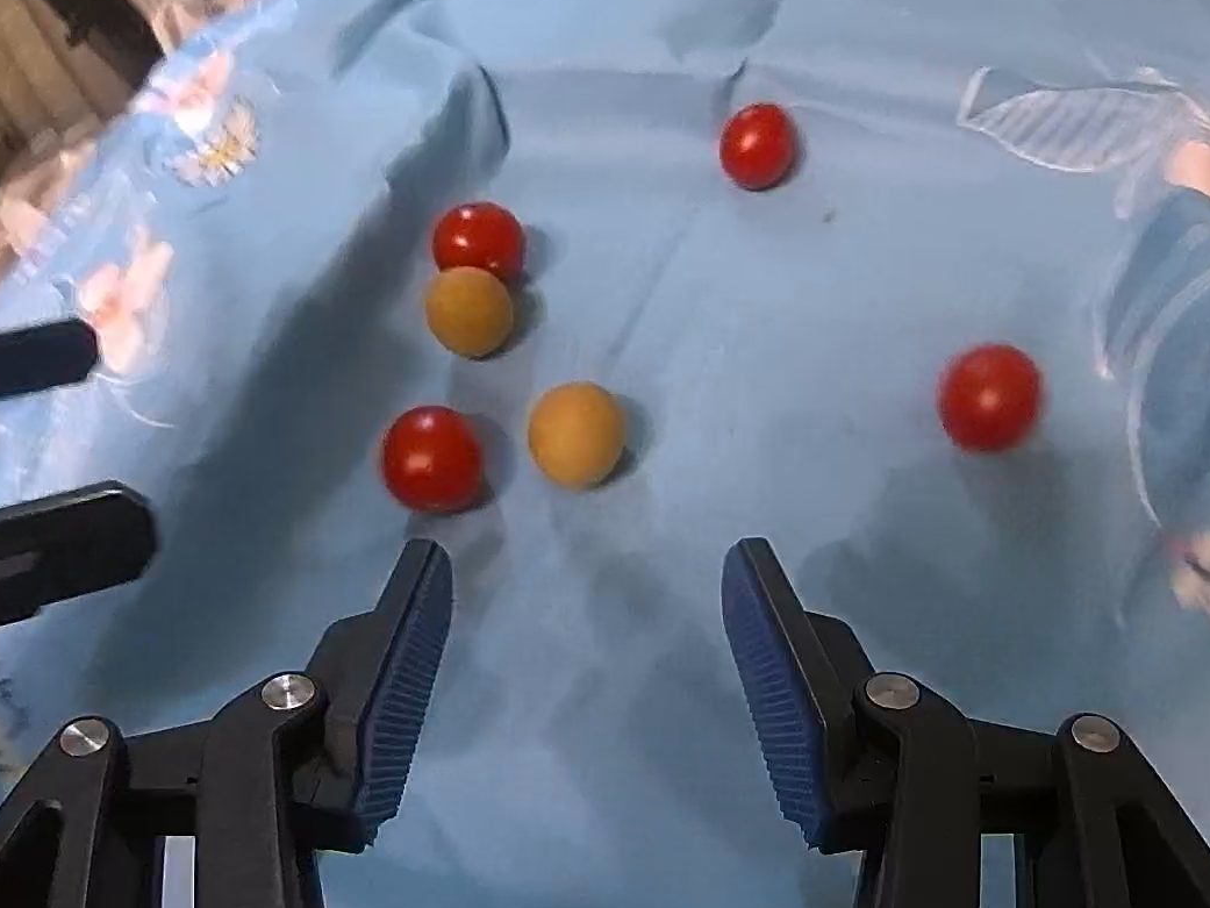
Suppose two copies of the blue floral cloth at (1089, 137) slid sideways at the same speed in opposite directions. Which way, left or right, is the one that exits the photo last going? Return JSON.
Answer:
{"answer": "left"}
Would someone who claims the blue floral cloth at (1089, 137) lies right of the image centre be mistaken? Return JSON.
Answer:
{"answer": "no"}
